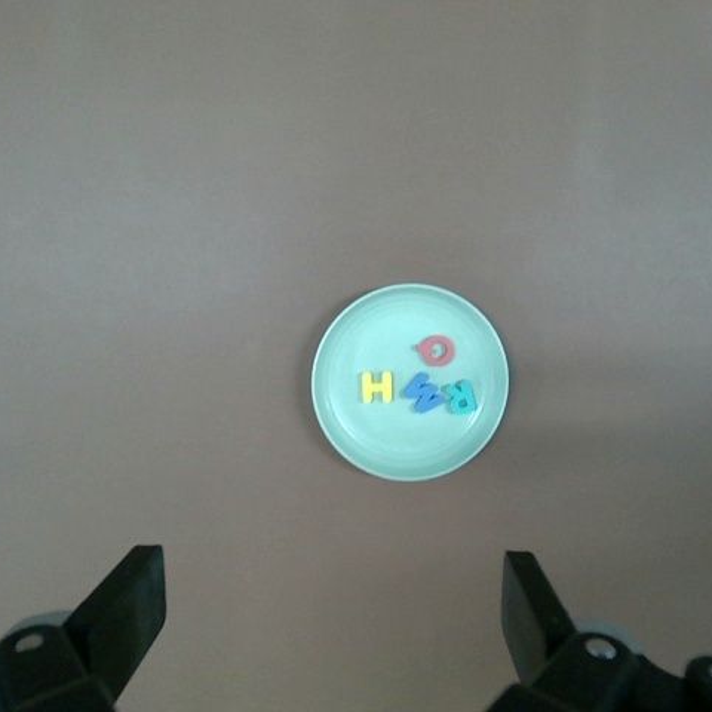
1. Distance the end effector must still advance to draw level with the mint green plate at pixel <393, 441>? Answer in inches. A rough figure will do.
It's 17 in.
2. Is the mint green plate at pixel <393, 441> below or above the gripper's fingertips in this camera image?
The mint green plate at pixel <393, 441> appears above the gripper's fingertips in the camera image.
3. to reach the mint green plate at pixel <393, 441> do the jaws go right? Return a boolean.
True
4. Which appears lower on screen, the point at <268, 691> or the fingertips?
In the image, the point at <268, 691> appears lower than the fingertips.
